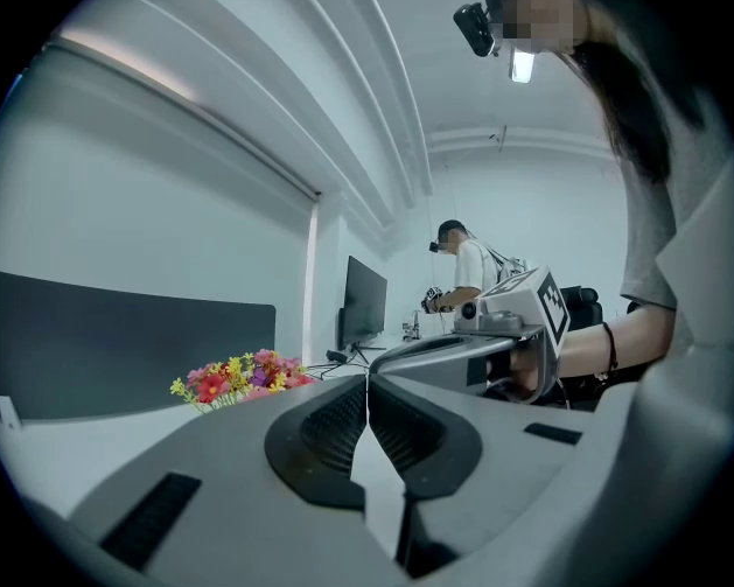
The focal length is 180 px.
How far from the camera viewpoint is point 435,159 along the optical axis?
1.726m

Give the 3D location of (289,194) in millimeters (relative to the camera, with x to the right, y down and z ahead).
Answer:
(-435, -559, 870)

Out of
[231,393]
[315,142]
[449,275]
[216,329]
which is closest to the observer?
[231,393]

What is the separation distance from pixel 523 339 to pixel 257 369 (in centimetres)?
25.0

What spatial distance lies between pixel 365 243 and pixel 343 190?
0.468 metres

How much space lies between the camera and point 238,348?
0.398 m

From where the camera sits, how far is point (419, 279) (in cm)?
167.0

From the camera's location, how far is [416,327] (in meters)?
1.275

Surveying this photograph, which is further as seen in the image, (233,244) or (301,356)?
(301,356)

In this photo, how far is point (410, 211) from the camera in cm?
177.4

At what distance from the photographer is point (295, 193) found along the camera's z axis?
2.991 feet

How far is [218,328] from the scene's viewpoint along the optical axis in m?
0.351

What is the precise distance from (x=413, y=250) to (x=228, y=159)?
1608 mm

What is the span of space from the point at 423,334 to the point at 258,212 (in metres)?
1.351

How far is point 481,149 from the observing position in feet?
5.037

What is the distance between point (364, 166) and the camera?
41.93 inches

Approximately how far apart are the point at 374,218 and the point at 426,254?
2.043 ft

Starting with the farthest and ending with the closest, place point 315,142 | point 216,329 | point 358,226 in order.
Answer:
1. point 358,226
2. point 315,142
3. point 216,329

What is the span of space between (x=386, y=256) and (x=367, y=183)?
77.1cm

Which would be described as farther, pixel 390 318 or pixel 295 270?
pixel 390 318

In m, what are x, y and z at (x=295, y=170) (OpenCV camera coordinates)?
(-0.406, -0.698, 0.843)

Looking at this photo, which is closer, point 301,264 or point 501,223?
point 301,264

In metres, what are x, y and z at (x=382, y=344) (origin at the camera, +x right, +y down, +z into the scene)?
(0.103, 0.351, 1.171)
